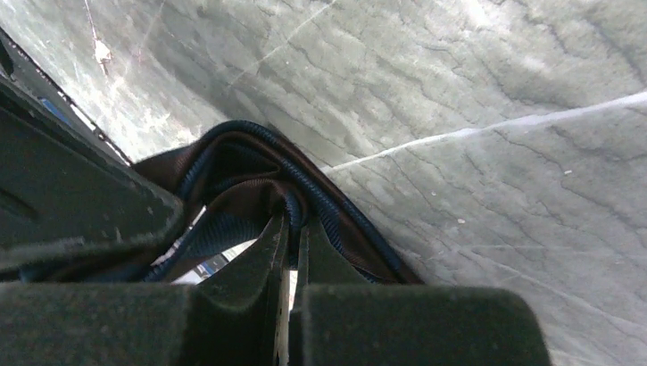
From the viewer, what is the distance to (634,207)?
72 mm

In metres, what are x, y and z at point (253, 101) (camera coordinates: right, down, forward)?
(-0.024, -0.028, 0.132)

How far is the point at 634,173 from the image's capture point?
0.224ft

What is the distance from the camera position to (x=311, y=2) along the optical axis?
0.089 m

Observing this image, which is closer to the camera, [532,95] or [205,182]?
[532,95]

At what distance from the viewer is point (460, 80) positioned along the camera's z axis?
78mm

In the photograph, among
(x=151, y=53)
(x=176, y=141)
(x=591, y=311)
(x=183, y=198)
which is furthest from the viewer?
(x=176, y=141)

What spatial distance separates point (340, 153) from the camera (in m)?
0.120

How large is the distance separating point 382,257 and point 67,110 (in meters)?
0.323

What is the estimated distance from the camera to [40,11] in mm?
219

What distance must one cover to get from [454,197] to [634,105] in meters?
0.045

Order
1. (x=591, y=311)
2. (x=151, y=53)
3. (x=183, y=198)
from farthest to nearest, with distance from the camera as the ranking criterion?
1. (x=151, y=53)
2. (x=183, y=198)
3. (x=591, y=311)

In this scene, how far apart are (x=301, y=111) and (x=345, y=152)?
19 millimetres

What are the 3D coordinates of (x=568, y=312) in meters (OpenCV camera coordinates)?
(0.063, 0.033, 0.101)

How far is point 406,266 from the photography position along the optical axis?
0.135m

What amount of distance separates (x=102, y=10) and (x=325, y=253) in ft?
0.495

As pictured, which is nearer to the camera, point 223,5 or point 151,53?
point 223,5

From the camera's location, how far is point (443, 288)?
3.4cm

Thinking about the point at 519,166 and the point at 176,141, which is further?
the point at 176,141

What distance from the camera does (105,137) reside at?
0.313 m

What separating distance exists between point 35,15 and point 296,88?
222 mm

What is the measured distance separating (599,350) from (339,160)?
0.281ft

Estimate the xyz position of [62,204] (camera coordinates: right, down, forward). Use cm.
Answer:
(-6.9, 0.6, 10.0)
